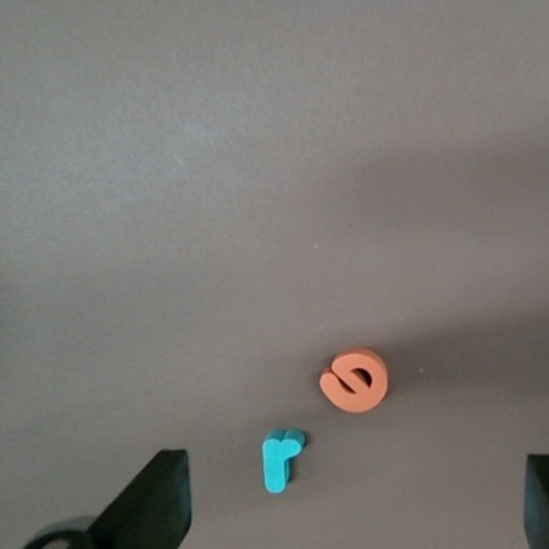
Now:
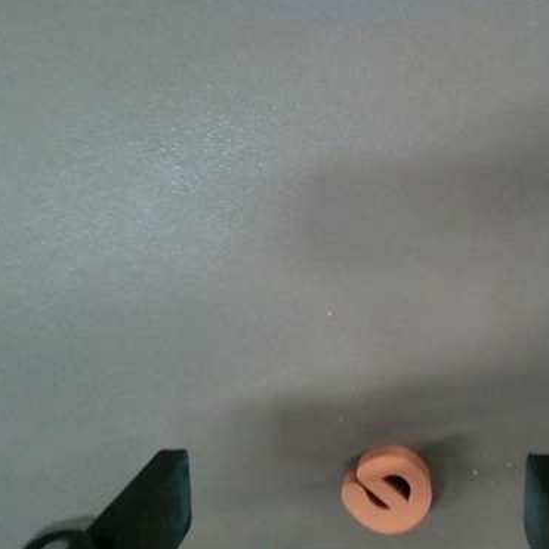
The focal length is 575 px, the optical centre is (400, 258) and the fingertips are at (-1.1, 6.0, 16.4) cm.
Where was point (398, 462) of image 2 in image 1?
[363, 359]
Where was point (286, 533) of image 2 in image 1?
[276, 412]
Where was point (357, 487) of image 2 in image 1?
[332, 376]
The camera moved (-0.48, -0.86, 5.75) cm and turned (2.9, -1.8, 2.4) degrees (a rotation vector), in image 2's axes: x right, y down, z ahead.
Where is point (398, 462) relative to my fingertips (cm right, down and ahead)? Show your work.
In image 1: (363, 359)
Lens distortion: small
With the camera's turn undone = (363, 359) rotated by (-2.9, 1.8, -2.4) degrees = (386, 390)
Parallax in y = 390 - 462 = -72 px
Pixels from centre = 390 - 258 = 132 px
Depth = (focal length * move down - pixels from centre * move ahead) / parallax = (575 * (-0.86) - 132 * 5.75) / (-72) = (-494.5 - 759) / (-72) = -1253.5 / (-72) = 17.4 cm
Right of the camera = (x - centre x) * depth / focal length = (398 - 400) * 17.4 / 575 = -0.1 cm
Down from the camera = (y - centre y) * depth / focal length = (462 - 258) * 17.4 / 575 = 6.2 cm
Offset = (right, down, depth) - fingertips = (-0.1, 6.2, 17.4) - (-1.1, 6.0, 16.4) = (1.0, 0.2, 1.0) cm
Would closing now pinch that exact spot? maybe
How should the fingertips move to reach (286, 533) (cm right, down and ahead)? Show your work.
In image 1: (276, 412)
Lens distortion: small
With the camera's turn undone = (276, 412) rotated by (-2.9, 1.8, -2.4) degrees = (300, 447)
Parallax in y = 447 - 533 = -86 px
Pixels from centre = 447 - 258 = 189 px
Depth = (focal length * move down - pixels from centre * move ahead) / parallax = (575 * (-0.86) - 189 * 5.75) / (-86) = (-494.5 - 1086.75) / (-86) = -1581.25 / (-86) = 18.4 cm
Right of the camera = (x - centre x) * depth / focal length = (286 - 400) * 18.4 / 575 = -3.6 cm
Down from the camera = (y - centre y) * depth / focal length = (533 - 258) * 18.4 / 575 = 8.8 cm
Offset = (right, down, depth) - fingertips = (-3.6, 8.8, 18.4) - (-1.1, 6.0, 16.4) = (-2.5, 2.8, 2.0) cm
Would closing now pinch that exact spot? no
